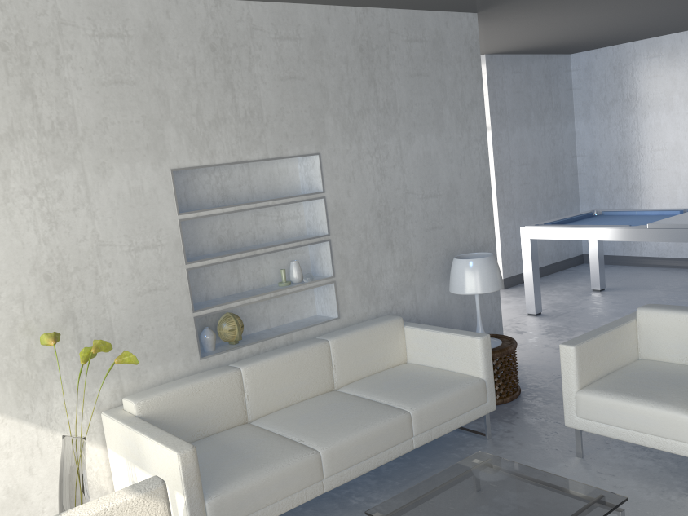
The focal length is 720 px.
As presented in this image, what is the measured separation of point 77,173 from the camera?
3342 mm

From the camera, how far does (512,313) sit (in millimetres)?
6754

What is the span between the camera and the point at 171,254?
12.0 ft

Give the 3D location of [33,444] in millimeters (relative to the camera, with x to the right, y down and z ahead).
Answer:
(-1389, 835, 3263)

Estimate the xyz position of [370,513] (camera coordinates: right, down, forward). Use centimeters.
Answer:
(11, 105, 296)

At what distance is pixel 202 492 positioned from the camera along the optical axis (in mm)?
2876

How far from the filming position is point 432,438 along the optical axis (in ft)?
12.1

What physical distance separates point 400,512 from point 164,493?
97 cm

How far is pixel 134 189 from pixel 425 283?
206 centimetres

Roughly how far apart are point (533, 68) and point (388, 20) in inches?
159

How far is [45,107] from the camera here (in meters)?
3.25

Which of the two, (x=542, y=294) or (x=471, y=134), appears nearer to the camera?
(x=471, y=134)

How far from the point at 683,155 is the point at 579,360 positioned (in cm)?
502

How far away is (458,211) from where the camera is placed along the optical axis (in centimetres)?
495

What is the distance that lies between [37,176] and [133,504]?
1.55m

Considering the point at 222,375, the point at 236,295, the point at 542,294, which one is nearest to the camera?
the point at 222,375

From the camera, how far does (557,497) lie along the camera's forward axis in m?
2.89

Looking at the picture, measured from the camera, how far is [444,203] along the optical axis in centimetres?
486

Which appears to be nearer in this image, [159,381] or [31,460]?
[31,460]

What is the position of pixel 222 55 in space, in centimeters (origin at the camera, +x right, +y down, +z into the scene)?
(-63, -104, 378)

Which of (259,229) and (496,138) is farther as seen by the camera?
(496,138)

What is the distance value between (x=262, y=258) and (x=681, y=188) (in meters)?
5.43

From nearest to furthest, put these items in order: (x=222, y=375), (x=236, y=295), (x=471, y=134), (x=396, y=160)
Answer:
(x=222, y=375) → (x=236, y=295) → (x=396, y=160) → (x=471, y=134)
